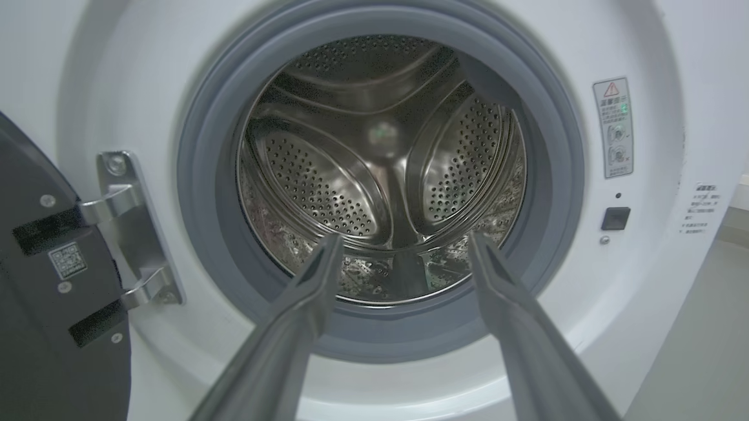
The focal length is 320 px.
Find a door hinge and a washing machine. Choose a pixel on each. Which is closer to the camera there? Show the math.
Door hinge: at (119, 212), depth ≈ 23.1 cm
Washing machine: at (397, 123), depth ≈ 60.4 cm
Depths: 23.1 < 60.4
Closer to the camera: door hinge
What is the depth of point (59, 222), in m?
0.197
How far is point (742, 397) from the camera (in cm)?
62.4
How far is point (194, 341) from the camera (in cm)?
31.7
